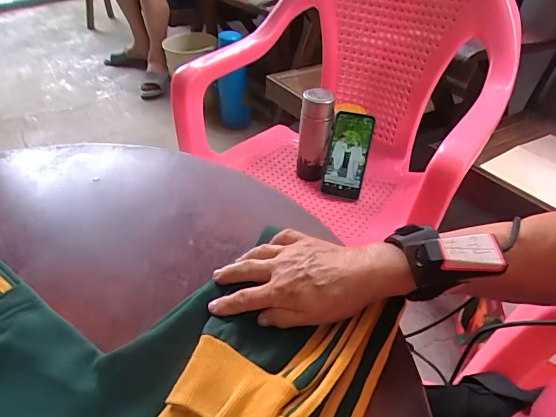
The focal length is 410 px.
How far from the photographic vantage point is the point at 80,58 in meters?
1.920

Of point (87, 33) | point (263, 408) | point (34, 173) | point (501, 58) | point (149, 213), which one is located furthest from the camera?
point (87, 33)

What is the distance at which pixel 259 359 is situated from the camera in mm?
351

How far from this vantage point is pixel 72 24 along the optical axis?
2.139m

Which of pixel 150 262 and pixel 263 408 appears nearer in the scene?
pixel 263 408

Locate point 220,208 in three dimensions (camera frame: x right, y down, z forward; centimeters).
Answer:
(-7.4, 0.0, 52.4)

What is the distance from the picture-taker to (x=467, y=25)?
69.8cm

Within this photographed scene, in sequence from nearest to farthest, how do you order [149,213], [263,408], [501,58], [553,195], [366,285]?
1. [263,408]
2. [366,285]
3. [149,213]
4. [501,58]
5. [553,195]

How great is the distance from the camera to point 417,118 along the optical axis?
2.636ft

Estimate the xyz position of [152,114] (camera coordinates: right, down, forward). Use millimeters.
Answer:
(-478, -361, 1574)

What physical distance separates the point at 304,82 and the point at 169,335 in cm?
107.7

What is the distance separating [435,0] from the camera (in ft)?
2.401

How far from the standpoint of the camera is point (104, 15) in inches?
88.56

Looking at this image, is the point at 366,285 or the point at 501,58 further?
the point at 501,58

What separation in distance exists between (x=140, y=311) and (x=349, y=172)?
18.92 inches

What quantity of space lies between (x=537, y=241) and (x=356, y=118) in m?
0.478

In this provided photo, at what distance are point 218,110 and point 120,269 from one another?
111.0 cm

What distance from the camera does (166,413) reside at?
0.316 meters

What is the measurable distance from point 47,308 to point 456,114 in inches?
45.60

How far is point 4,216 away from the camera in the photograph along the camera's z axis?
517mm

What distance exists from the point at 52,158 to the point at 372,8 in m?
0.625

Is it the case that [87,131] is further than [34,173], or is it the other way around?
[87,131]

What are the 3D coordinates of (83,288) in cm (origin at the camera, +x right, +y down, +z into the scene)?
(-20.6, 8.5, 43.6)
